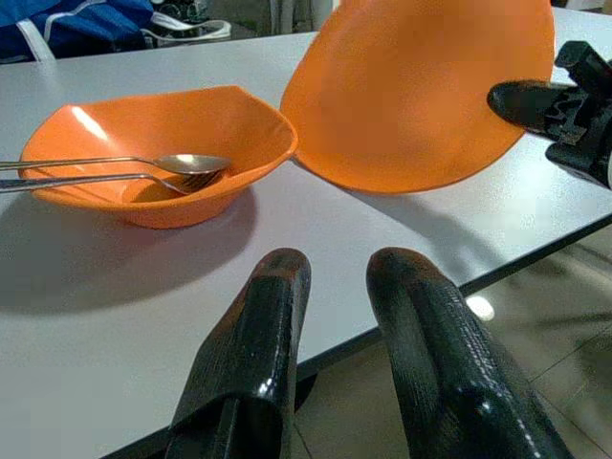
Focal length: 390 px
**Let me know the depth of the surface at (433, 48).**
32.6 centimeters

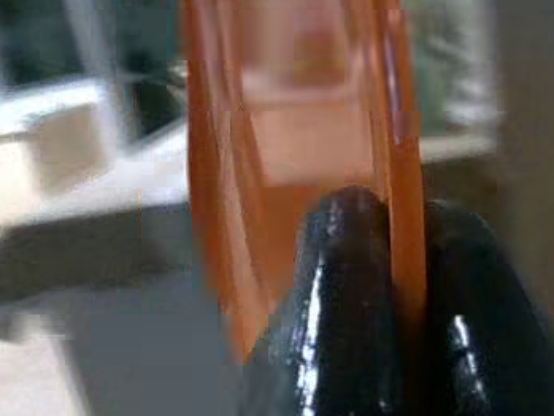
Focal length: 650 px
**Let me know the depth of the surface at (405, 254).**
7.1 centimeters

